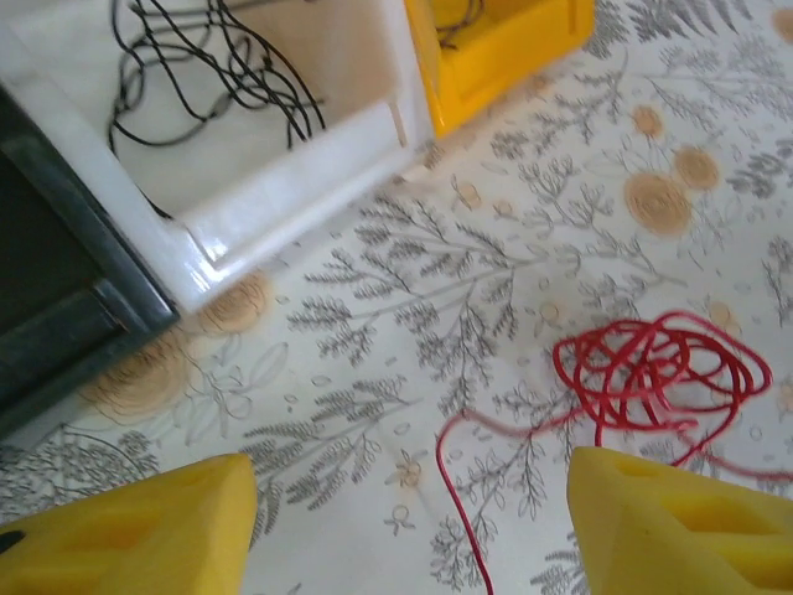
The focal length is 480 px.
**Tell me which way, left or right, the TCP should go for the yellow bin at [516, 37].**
right

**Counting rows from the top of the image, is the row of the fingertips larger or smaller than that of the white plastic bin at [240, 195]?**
larger

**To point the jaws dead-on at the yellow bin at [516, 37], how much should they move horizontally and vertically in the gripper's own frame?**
right by 5.0 cm, up by 8.3 cm

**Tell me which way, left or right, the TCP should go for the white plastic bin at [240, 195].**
left

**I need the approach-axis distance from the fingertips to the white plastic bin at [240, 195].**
8.8 cm

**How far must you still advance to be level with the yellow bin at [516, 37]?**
17.7 cm

